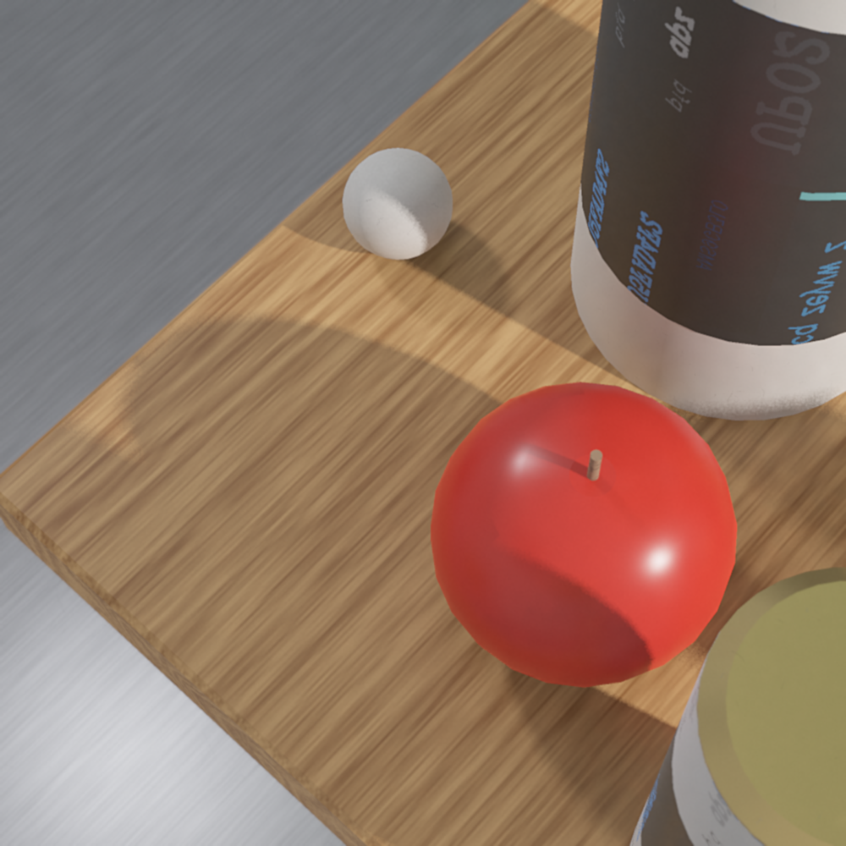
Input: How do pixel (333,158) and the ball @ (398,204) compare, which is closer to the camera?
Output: the ball @ (398,204)
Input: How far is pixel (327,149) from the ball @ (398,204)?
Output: approximately 118.8 centimeters
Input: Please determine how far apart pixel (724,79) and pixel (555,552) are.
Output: approximately 10.4 centimeters
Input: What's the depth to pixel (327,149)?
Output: approximately 162.0 centimeters
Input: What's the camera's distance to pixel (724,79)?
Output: approximately 33.6 centimeters
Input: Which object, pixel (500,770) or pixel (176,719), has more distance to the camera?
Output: pixel (176,719)
